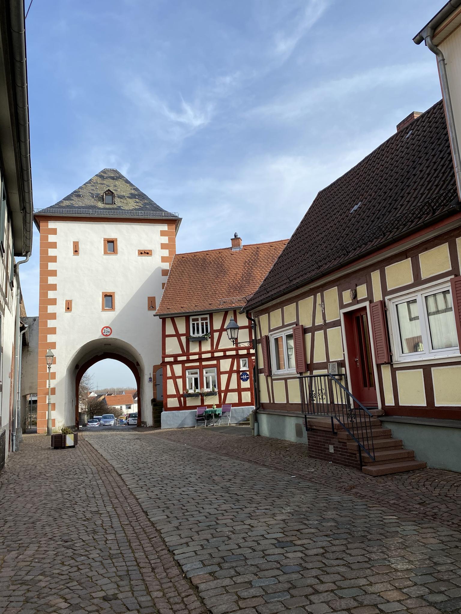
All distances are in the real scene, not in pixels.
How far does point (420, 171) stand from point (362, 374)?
3911 mm

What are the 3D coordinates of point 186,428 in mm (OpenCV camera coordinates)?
(-1829, 5049, 21281)

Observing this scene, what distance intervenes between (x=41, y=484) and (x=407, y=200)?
788 cm

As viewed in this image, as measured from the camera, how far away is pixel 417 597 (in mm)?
3373

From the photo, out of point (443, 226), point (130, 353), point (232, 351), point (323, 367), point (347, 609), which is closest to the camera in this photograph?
point (347, 609)

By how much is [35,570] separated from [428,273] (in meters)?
6.44

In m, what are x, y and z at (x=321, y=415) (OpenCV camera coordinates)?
(1.80, 2.14, 10.09)

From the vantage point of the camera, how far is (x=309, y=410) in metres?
11.2

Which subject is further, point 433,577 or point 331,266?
point 331,266

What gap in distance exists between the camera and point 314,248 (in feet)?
40.0

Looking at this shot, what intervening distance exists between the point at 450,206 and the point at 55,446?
12321mm

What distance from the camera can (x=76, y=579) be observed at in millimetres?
4059

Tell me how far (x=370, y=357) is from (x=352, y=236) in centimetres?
246

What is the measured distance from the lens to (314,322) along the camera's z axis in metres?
11.2

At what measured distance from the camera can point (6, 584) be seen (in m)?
3.97

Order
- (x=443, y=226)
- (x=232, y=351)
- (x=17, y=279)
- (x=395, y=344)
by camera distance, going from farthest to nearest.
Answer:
(x=232, y=351)
(x=17, y=279)
(x=395, y=344)
(x=443, y=226)

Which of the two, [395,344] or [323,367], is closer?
[395,344]

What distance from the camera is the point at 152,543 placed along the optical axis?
501cm

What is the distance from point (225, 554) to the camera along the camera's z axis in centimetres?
440

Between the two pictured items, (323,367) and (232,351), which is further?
(232,351)

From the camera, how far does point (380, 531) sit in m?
4.81

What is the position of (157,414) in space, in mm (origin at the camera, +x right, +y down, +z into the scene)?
(-3419, 5047, 23938)

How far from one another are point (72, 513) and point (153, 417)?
17840 mm
